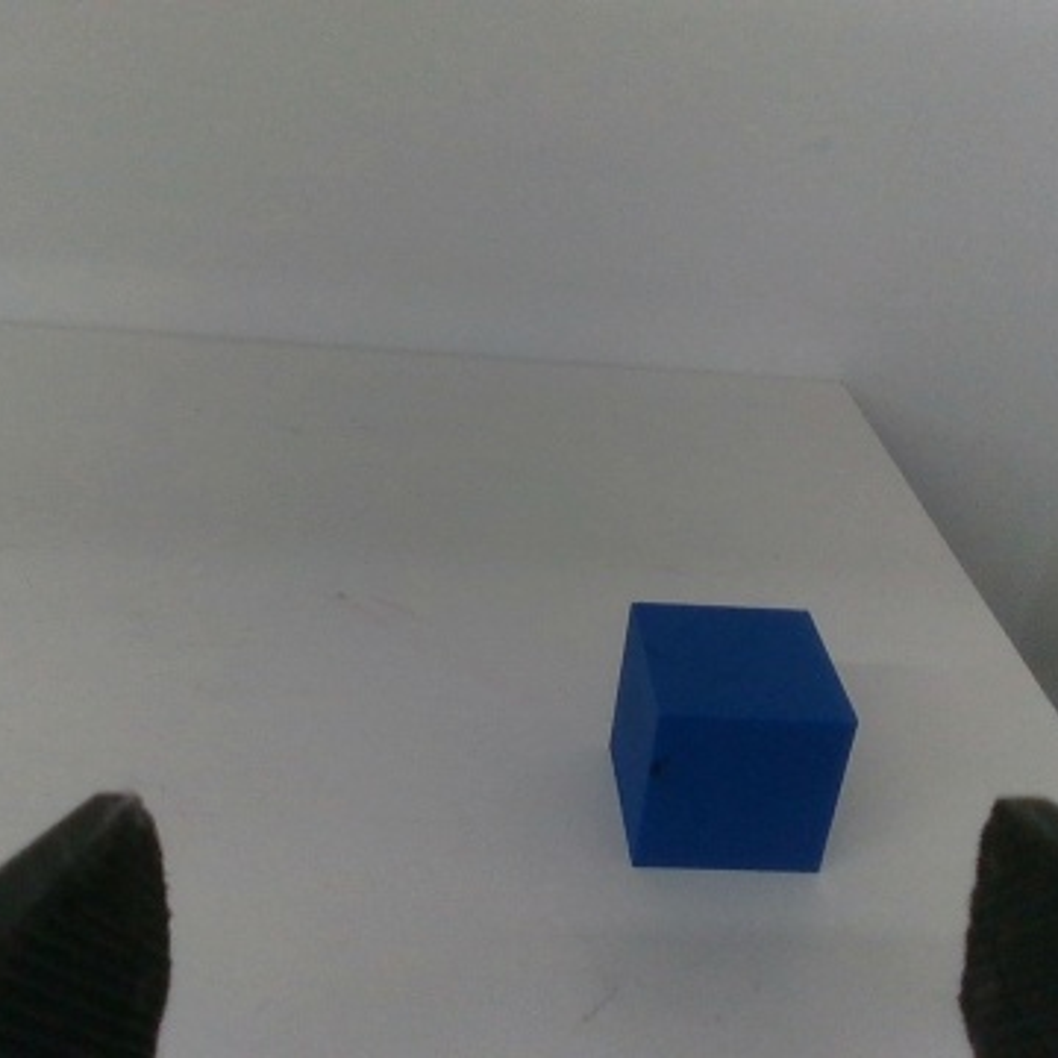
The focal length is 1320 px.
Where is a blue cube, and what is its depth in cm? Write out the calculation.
Position in the image: (730, 733)
Edges: (730, 867), (738, 609)
Span in pixels = √((738 − 730)² + (867 − 609)²) = 258 px
Real span ≈ 6.8 cm
Distance = focal length × real span / span in pixels = 1320 × 6.8 / 258 = 34.8 cm
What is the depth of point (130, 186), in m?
0.60
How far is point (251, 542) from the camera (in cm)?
47.3
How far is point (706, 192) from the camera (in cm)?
60.3
